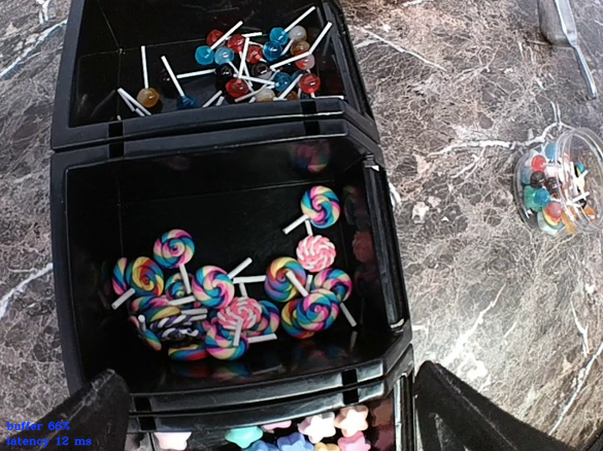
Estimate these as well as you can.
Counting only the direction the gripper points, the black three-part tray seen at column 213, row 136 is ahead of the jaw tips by 9.0 cm.
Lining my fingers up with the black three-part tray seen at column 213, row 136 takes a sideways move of 2.6 cm to the left.
